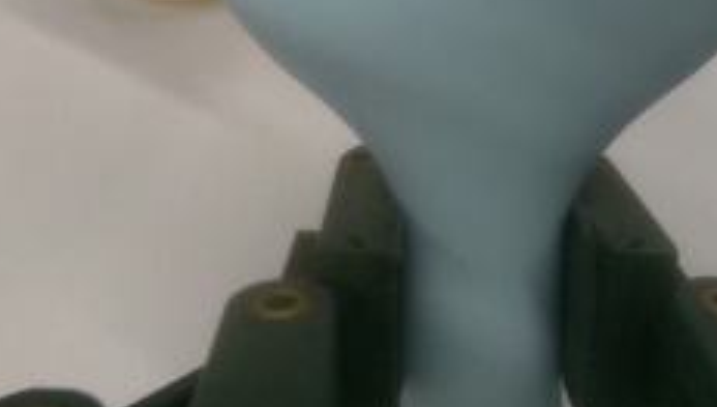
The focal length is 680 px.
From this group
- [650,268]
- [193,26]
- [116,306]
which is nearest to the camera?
[650,268]

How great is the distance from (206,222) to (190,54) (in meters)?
0.067

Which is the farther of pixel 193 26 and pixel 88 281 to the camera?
pixel 193 26

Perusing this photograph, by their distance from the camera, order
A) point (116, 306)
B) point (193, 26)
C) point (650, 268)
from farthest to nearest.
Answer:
point (193, 26) > point (116, 306) > point (650, 268)

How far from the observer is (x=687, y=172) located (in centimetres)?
19.3

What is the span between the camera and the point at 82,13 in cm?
25.3

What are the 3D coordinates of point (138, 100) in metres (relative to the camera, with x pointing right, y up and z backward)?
(-0.074, 0.035, -0.230)

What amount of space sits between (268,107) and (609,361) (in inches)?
6.58

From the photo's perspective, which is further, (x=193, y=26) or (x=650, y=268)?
(x=193, y=26)

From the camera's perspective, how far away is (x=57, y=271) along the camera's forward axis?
0.670 feet

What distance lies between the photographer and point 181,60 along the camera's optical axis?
0.236 metres

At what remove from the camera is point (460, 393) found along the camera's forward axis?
82 millimetres

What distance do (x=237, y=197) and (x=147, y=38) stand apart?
0.077 m

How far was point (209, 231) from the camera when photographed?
20.4 cm

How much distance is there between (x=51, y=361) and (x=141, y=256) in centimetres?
3.5

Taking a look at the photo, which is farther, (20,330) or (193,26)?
(193,26)

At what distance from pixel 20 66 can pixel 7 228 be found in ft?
0.213

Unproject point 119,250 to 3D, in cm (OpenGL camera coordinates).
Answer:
(-6.9, -1.3, -20.5)

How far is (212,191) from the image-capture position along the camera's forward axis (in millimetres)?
210

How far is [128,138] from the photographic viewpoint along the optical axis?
0.733 ft

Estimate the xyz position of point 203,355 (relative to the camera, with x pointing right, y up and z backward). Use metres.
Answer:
(-0.041, -0.040, -0.187)

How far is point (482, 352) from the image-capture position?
0.081 metres
